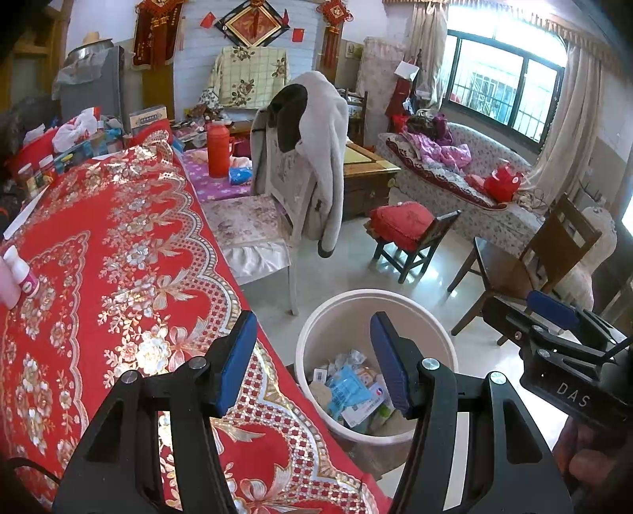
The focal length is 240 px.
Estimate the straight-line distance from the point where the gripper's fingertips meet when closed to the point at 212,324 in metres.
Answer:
0.20

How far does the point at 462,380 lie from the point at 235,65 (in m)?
2.88

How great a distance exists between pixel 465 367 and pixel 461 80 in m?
3.40

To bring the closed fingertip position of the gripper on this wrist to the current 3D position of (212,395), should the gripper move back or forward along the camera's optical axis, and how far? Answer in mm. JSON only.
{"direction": "back", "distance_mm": 66}

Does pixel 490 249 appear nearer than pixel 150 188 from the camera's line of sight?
No

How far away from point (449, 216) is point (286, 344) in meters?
1.00

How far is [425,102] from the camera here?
7.862 ft

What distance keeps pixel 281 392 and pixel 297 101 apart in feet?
2.38

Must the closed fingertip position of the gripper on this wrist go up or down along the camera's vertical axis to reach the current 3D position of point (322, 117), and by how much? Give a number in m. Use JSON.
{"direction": "up", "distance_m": 0.415}

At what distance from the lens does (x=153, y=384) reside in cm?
6.6

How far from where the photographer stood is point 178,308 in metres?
0.29

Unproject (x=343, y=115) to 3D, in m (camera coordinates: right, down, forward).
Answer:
(0.087, -0.409, 0.607)

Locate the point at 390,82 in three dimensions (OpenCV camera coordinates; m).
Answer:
(1.002, -2.287, 2.445)

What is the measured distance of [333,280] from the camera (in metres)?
1.37

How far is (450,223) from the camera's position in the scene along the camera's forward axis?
1.17m

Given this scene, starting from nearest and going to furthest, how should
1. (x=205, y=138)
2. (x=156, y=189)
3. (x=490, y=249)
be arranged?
(x=156, y=189) → (x=490, y=249) → (x=205, y=138)

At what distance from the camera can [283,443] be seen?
0.19 meters

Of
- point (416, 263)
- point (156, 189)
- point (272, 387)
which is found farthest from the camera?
point (416, 263)

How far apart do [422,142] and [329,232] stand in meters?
1.89

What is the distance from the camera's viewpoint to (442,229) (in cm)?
116.3

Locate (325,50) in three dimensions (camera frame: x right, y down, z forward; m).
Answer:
(0.157, -2.636, 2.249)

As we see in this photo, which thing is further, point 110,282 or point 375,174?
point 375,174

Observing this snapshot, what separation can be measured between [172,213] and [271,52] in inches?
104.49

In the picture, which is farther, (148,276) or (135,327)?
(148,276)

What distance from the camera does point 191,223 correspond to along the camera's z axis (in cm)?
42.6

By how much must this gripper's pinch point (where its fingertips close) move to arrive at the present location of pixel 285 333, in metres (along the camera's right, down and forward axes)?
(-0.129, 0.309, 0.956)

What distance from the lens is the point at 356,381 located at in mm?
426
